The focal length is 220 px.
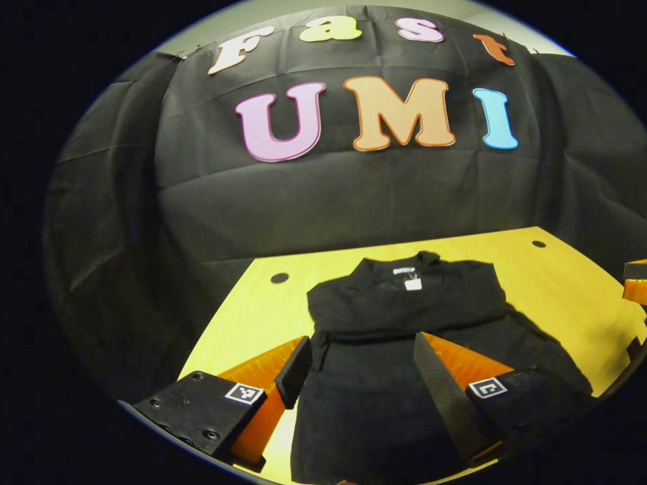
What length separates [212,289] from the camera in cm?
85.1

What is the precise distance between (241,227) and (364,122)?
0.550 metres

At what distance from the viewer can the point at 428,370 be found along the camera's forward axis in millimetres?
92

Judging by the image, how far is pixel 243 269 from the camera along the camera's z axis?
2.559 ft

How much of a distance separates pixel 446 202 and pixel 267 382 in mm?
682

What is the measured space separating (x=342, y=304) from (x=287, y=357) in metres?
0.264

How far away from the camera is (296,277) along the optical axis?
1.735ft

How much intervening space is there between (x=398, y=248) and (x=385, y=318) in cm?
34.2

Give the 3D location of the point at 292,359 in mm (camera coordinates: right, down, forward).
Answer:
(-21, 77, 107)

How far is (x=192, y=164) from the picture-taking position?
648mm

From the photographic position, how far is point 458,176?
0.532 m

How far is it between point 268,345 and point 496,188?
81.0 centimetres

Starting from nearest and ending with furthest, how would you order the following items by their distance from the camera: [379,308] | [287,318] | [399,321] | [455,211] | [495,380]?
1. [495,380]
2. [399,321]
3. [379,308]
4. [287,318]
5. [455,211]

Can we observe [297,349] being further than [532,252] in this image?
No

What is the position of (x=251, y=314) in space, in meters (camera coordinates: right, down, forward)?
(-0.158, 0.169, 0.412)

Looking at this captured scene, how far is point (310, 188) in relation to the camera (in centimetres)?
62.8

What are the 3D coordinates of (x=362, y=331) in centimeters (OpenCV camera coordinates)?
(5.4, 15.0, 28.9)

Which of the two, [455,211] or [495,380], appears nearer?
[495,380]

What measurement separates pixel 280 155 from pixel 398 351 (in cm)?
64.4

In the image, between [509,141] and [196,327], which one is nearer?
[509,141]

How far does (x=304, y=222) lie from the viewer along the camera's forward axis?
0.679 meters

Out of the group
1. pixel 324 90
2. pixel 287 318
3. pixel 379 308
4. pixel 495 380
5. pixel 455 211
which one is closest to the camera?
pixel 495 380

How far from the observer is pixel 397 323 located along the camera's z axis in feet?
0.913
